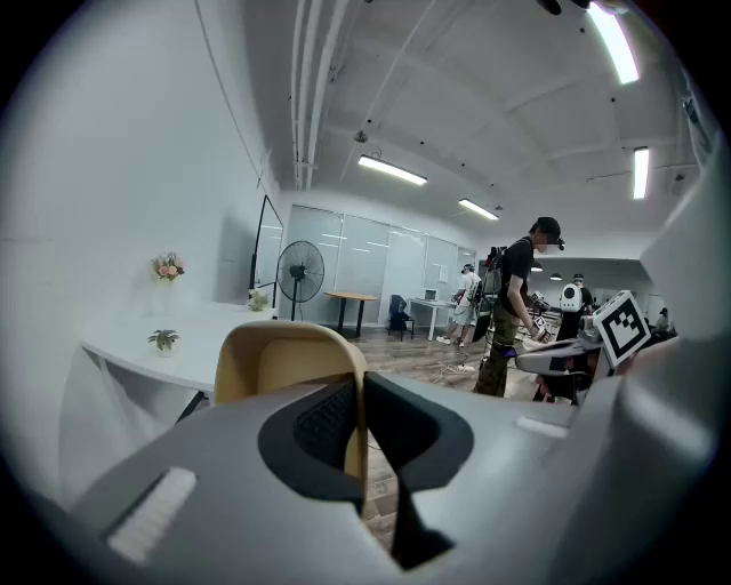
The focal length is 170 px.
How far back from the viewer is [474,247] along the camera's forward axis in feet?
16.17

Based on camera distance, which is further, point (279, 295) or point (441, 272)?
point (441, 272)

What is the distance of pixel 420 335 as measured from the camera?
3657mm

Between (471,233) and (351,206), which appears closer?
(351,206)

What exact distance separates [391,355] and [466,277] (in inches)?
84.18

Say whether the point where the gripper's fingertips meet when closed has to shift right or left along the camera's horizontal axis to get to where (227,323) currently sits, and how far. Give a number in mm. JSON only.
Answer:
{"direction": "left", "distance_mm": 635}

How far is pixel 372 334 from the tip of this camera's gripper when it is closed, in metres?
3.43

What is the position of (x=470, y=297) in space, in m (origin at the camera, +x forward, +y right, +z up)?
(2.964, 2.080, -0.121)

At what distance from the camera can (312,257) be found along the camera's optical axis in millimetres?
2222

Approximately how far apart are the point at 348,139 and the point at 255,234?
2.44 meters

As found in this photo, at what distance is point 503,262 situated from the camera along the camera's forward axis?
121.3 cm

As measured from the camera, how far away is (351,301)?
12.472ft

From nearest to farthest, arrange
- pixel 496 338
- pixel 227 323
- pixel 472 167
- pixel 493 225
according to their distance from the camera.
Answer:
pixel 227 323 < pixel 496 338 < pixel 472 167 < pixel 493 225

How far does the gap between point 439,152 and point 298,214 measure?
3.24 meters

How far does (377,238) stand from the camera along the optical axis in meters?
3.85

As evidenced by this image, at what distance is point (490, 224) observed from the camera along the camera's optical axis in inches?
178.44

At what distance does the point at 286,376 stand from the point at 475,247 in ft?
20.76

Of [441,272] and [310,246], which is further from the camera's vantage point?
[441,272]

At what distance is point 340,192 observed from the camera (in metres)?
3.48

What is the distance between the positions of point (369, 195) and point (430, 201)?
176.5 cm

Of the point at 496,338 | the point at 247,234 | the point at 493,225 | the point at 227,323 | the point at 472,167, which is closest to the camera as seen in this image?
the point at 227,323

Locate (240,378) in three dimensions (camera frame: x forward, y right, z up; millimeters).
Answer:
(131, -111, -81)

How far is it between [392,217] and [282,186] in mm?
2547

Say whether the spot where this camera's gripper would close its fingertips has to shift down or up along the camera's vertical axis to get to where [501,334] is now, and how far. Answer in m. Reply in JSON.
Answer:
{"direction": "down", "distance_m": 0.309}

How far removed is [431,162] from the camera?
292.4 centimetres

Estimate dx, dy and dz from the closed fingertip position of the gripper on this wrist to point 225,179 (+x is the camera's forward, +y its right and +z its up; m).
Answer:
(0.931, -1.103, 0.959)

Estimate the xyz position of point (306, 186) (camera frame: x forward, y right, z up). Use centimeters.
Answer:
(309.5, -108.7, 211.4)
